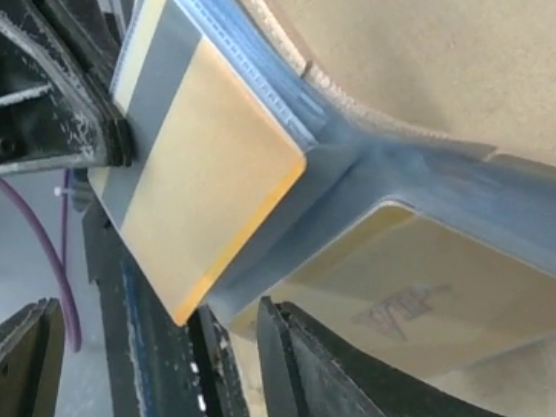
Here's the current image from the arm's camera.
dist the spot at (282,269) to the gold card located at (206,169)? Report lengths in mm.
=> They're about 31 millimeters apart.
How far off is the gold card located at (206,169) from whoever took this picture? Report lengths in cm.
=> About 15.2 centimeters.
